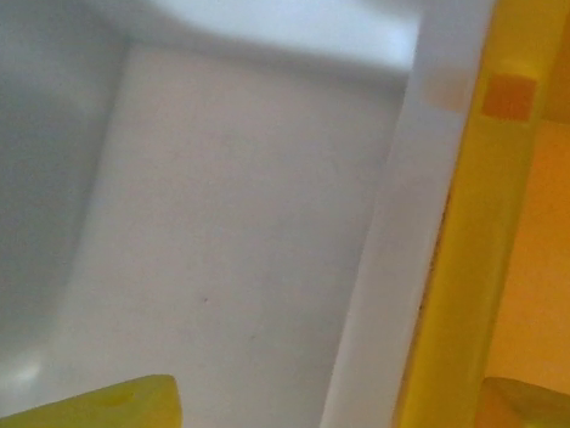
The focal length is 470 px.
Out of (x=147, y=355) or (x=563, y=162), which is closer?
(x=563, y=162)

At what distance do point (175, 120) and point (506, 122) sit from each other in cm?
12.5

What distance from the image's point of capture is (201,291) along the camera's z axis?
15.9 centimetres

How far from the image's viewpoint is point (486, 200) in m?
0.065

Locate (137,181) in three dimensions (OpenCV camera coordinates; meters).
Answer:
(-0.051, -0.011, 0.168)

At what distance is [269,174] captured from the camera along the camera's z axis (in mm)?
158

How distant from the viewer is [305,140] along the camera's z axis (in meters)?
0.156

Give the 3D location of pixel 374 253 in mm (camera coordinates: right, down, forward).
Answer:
(14, 6, 70)

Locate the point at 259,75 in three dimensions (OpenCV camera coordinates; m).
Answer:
(-0.008, -0.046, 0.161)

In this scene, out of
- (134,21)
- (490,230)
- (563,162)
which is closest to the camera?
(490,230)

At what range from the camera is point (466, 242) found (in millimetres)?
65

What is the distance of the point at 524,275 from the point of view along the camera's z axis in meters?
0.136

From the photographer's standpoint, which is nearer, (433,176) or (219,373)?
(433,176)

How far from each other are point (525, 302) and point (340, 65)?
0.301 ft

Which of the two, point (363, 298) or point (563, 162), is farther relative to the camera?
point (563, 162)

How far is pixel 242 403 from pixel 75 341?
63 millimetres

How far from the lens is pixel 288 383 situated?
0.150 m

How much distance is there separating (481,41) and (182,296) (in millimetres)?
124

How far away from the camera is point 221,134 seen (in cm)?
16.3

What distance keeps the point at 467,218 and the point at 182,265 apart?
0.375 feet

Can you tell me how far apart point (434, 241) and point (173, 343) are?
0.382 ft

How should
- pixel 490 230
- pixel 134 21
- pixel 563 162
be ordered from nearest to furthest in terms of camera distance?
pixel 490 230, pixel 563 162, pixel 134 21

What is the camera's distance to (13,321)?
17.0 cm
